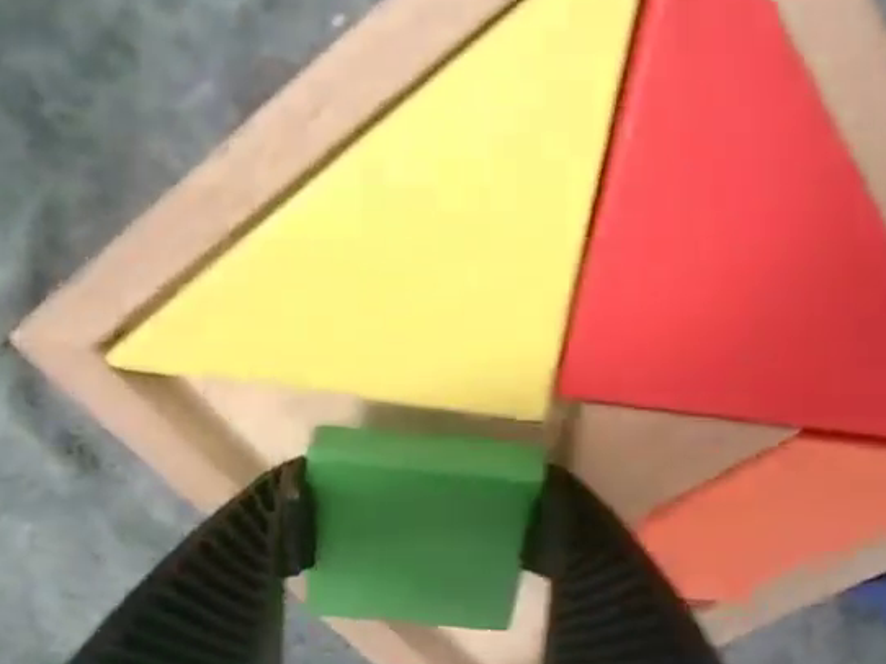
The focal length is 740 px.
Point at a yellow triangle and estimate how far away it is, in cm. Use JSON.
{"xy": [398, 254], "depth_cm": 11.0}
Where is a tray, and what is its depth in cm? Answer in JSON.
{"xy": [169, 270], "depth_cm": 11.3}
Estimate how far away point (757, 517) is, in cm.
13.3
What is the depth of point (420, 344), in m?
0.117
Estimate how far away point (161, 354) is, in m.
0.119
